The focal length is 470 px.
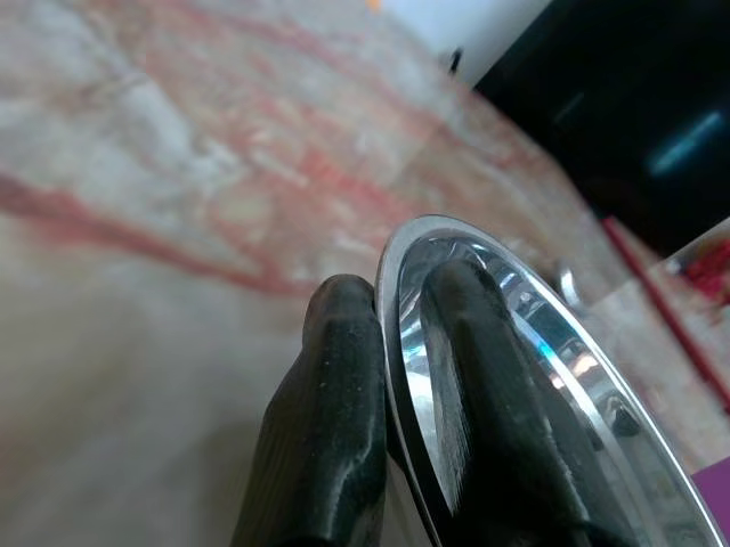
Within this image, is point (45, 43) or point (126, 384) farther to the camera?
point (45, 43)

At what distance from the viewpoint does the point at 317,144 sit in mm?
314

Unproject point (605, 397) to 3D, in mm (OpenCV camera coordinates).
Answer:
(99, 52, 194)

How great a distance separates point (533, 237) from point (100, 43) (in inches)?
16.39

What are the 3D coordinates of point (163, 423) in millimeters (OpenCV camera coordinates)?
(-59, 43, 133)

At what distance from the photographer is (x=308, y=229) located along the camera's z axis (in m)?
0.244

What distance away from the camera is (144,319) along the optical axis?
152 millimetres

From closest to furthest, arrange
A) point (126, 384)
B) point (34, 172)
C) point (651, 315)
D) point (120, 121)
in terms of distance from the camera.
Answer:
point (126, 384) < point (34, 172) < point (120, 121) < point (651, 315)

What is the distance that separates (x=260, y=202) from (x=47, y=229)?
0.325 ft

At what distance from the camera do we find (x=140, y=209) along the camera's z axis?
183mm

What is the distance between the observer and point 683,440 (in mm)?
390

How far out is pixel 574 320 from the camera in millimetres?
201

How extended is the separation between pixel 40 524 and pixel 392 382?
8.9 cm

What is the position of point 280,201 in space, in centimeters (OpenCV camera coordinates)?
(-4.7, -3.8, 24.5)

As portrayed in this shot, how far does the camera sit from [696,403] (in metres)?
0.480

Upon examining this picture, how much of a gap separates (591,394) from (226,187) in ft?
0.624

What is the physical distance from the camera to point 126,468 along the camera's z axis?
4.70 inches

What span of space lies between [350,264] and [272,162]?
76mm

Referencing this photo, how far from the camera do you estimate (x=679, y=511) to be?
0.166m

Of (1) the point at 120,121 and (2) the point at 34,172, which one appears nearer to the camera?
(2) the point at 34,172

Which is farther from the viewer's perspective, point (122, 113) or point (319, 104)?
point (319, 104)

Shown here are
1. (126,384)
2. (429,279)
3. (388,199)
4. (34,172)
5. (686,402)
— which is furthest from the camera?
(686,402)

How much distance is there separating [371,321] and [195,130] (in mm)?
202
